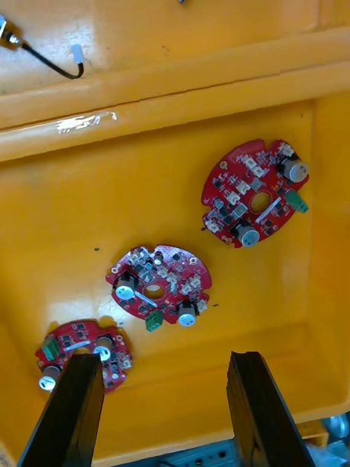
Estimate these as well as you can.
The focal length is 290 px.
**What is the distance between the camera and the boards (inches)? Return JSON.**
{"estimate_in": 10.1}

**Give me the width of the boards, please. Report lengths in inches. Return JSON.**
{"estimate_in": 3.5}

